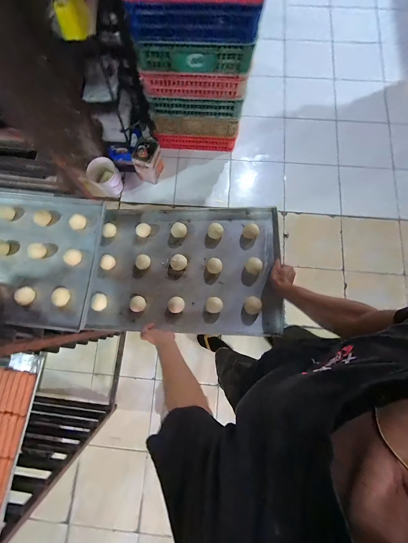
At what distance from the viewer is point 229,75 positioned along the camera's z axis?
119.6cm

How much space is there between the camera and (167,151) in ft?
5.334

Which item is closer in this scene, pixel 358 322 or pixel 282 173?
pixel 358 322

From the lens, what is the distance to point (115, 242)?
2.556ft

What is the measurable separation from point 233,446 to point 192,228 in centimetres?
69.0

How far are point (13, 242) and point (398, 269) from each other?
2300 millimetres

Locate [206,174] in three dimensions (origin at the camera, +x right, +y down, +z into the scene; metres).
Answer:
(0.006, -0.689, 1.534)

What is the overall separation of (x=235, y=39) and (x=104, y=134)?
918mm

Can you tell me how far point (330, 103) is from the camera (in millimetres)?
2187

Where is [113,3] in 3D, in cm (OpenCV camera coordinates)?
(-44.7, -131.1, 102.6)

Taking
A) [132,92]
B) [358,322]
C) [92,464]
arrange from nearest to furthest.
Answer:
1. [358,322]
2. [92,464]
3. [132,92]

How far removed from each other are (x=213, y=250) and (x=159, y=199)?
1.095 m

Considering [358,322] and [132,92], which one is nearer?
[358,322]

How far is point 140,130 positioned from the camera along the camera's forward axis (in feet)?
5.297

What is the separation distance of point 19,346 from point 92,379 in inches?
41.97

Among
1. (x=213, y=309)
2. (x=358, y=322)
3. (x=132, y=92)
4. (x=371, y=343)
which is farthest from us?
(x=132, y=92)

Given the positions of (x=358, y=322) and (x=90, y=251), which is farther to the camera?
(x=90, y=251)

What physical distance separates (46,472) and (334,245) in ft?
6.371

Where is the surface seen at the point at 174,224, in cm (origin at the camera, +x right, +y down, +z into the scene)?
(-11.3, -17.0, 77.7)

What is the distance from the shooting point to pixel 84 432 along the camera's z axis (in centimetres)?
96.1

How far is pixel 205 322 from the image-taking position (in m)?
0.719

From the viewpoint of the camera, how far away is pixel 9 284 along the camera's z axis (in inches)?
26.49

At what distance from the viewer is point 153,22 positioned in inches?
38.41
